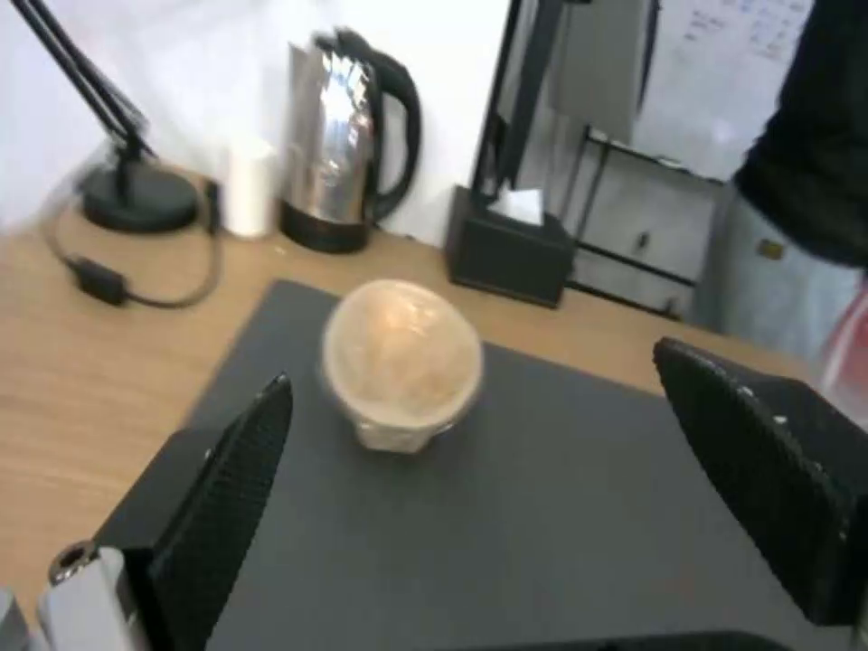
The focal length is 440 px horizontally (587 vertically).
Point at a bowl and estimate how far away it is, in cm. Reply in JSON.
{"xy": [401, 362], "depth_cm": 48.3}
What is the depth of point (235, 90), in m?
0.740
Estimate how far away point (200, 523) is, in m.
0.078
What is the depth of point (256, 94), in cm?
74.2
